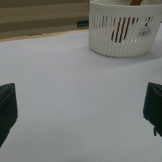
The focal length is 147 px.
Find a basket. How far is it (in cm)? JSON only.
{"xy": [127, 37], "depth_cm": 28.1}
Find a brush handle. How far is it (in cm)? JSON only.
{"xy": [119, 30], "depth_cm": 27.6}
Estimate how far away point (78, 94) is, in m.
0.215
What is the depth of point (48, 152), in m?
0.142
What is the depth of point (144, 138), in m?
0.152
